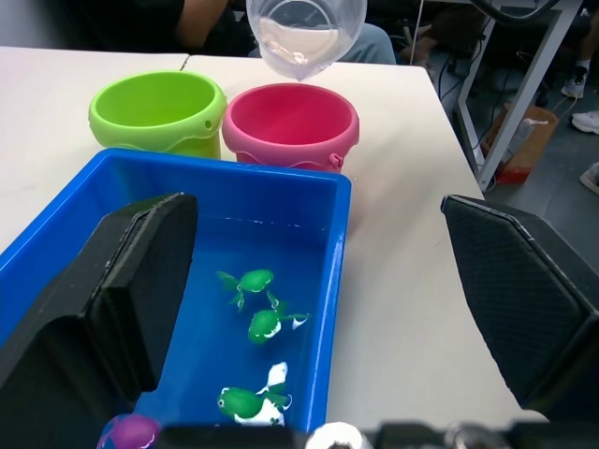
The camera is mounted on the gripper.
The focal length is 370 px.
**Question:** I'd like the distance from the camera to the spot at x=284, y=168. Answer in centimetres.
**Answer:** About 27.8 centimetres.

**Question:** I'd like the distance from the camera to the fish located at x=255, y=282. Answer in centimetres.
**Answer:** About 26.2 centimetres.

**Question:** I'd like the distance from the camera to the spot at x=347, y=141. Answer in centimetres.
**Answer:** About 29.3 centimetres.

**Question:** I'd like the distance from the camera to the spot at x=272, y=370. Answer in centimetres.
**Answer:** About 23.0 centimetres.

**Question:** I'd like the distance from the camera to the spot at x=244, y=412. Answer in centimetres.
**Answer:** About 19.9 centimetres.

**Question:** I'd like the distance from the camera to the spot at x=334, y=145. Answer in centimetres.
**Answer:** About 28.4 centimetres.

